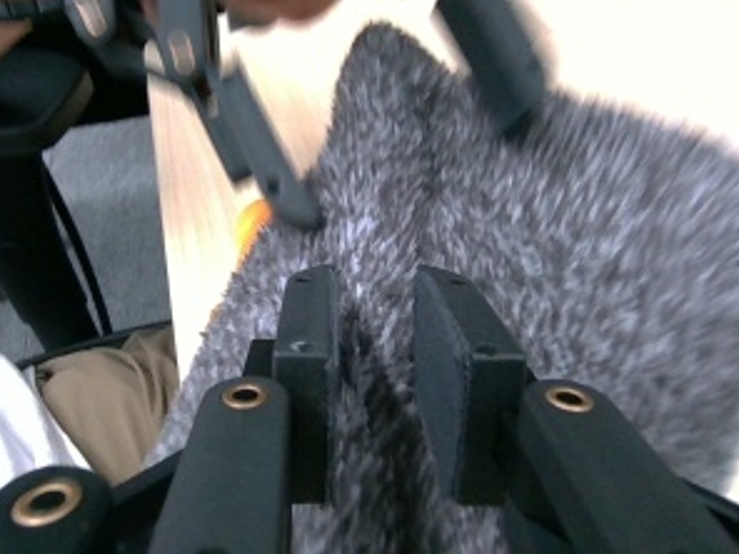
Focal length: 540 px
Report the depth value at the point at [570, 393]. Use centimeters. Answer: 7.3 cm
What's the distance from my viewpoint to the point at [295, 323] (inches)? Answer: 3.4 in
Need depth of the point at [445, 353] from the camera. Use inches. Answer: 3.3 in
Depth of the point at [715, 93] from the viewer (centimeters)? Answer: 33.0 cm
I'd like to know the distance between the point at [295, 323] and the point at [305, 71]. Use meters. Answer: 0.351 m
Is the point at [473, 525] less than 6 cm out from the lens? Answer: no
